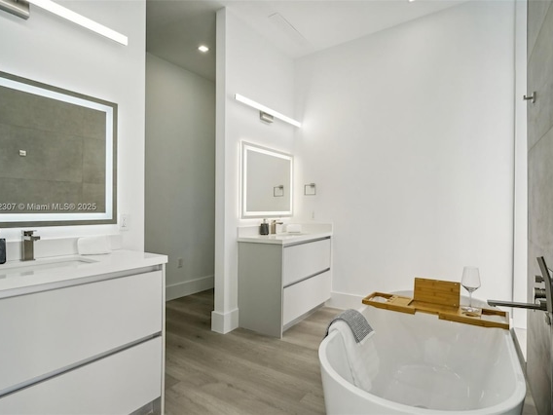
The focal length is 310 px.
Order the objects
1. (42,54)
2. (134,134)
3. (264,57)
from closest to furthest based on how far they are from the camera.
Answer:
(42,54), (134,134), (264,57)

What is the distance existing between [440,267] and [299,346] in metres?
1.61

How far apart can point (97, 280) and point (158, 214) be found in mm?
2421

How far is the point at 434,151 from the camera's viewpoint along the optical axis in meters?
3.12

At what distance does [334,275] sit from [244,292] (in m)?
1.22

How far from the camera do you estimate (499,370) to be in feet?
4.96

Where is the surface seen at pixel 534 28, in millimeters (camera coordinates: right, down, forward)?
(1309, -907, 1537)

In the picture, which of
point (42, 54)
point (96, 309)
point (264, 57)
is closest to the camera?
point (96, 309)

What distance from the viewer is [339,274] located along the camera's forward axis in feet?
12.1

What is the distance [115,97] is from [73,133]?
38 cm

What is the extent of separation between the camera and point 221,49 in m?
2.98

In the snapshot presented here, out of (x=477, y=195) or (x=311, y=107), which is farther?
(x=311, y=107)

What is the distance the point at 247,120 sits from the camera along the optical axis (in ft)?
10.7

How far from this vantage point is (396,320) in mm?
2079

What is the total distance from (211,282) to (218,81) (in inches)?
111

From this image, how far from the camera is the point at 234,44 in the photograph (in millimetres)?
3049

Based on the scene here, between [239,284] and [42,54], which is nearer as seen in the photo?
[42,54]

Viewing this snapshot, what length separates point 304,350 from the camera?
259 centimetres

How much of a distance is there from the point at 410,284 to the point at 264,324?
159 cm

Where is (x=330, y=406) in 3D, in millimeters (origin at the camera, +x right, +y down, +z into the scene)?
(202, 740, 1143)

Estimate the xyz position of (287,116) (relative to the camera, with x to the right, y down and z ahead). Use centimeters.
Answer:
(14, -114, 387)

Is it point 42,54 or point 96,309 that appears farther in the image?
point 42,54

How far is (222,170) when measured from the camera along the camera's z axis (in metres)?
3.00
